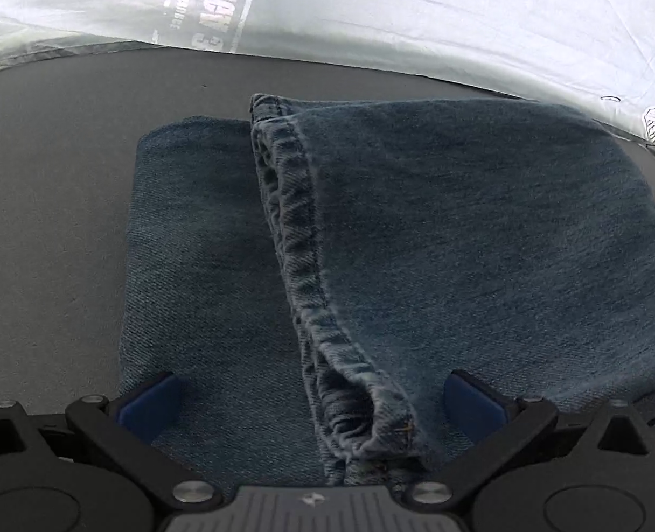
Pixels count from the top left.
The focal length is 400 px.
Which one's further back, the spot at pixel (225,48) or the spot at pixel (539,274)? spot at pixel (225,48)
What's the extra depth of the spot at pixel (494,65) beyond the spot at pixel (205,273)? I need it in centimeters. Number only. 21.2
please estimate depth for the spot at pixel (52,162)
I need it in centimeters. Number only. 22.0
Please tell me the depth of the spot at pixel (264,343) as seen from the camera. I need it in centimeters. Number only. 14.2
Distance from the spot at pixel (549,233) to the spot at pixel (494,65)? I need it in centimeters. Number only. 28.3
Tell me the distance between the spot at pixel (539,274) and the spot at pixel (225,48). I need it in centimeters. Number only. 34.2
